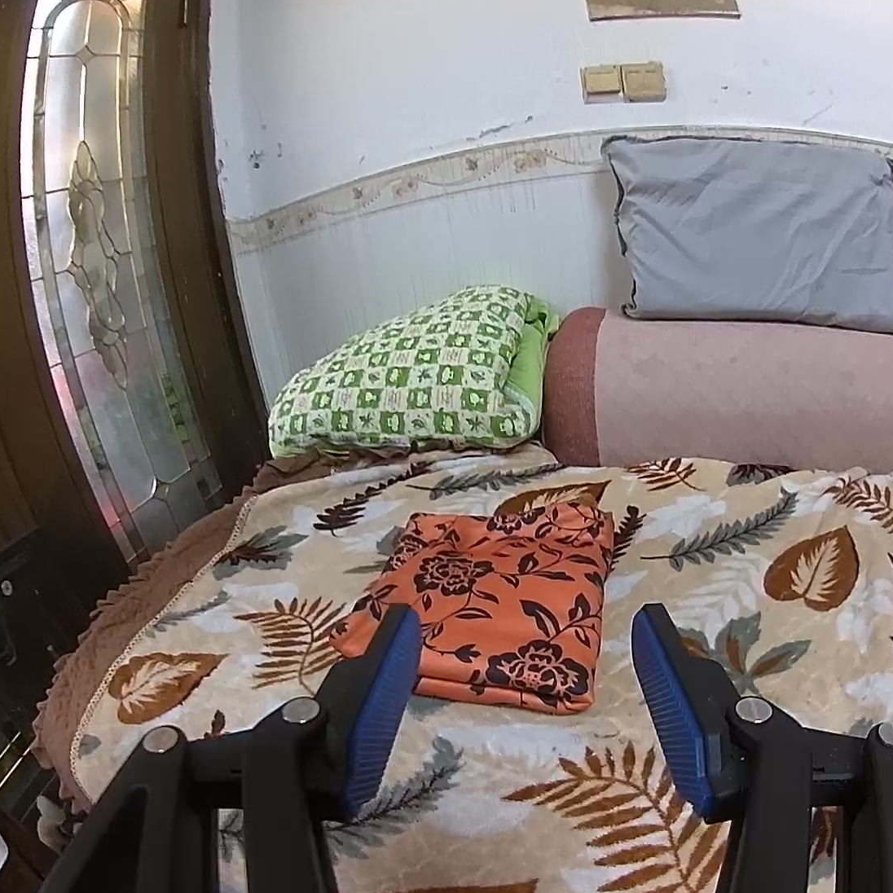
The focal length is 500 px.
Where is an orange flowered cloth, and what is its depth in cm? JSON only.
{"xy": [505, 595], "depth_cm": 45.8}
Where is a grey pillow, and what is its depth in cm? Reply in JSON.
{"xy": [736, 230], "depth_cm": 75.8}
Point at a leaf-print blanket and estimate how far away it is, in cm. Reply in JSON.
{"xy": [854, 598], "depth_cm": 45.1}
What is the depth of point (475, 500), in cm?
71.8
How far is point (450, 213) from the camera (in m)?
1.003
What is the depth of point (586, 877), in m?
0.254
